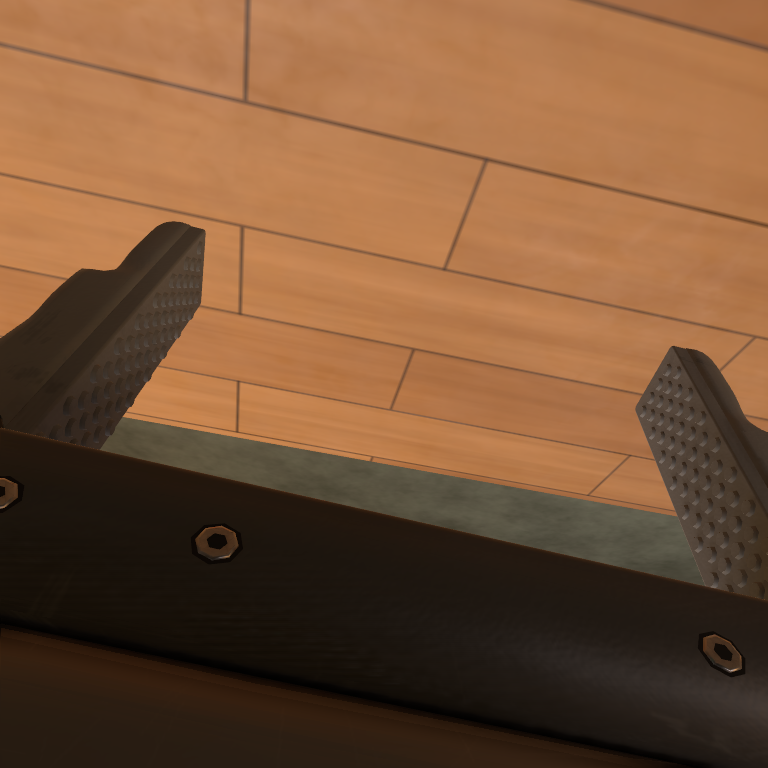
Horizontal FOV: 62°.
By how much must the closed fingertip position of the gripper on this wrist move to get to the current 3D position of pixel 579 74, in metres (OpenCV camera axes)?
(0.121, -0.196, 0.278)

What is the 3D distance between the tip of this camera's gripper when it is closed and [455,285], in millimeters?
456

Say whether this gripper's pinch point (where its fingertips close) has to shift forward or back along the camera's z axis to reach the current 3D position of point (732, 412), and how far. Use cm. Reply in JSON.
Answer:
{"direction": "back", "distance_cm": 2.3}

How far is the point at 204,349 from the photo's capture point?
71.1 cm

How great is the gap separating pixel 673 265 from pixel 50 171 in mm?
541

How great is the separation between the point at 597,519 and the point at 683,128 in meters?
2.64

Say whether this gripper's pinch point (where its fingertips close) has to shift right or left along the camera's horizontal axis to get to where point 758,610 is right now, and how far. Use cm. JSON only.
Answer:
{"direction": "right", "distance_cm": 2.9}

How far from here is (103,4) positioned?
1.381 ft

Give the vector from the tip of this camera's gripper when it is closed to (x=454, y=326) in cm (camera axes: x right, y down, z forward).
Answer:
(6.0, -4.4, 49.2)

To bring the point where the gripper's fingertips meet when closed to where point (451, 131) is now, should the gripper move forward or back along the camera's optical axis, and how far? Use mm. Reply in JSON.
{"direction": "forward", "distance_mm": 320}

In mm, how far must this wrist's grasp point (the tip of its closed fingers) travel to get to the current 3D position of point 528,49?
349

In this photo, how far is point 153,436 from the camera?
2.62m

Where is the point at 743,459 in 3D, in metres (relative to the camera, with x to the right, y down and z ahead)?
(0.066, 0.014, 0.116)

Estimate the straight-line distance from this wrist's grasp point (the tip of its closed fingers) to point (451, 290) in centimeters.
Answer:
46.1

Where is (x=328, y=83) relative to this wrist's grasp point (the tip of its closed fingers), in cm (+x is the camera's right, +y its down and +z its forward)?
(-5.1, -19.9, 29.9)

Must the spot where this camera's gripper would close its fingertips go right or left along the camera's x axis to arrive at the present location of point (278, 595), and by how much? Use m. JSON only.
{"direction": "left", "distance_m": 0.021}

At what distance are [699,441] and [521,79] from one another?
381 millimetres

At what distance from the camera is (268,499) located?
0.07 metres

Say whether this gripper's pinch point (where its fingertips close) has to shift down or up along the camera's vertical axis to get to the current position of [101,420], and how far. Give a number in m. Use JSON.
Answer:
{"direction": "down", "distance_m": 0.020}

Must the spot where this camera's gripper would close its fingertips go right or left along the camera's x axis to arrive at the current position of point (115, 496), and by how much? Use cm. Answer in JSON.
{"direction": "left", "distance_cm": 3.8}
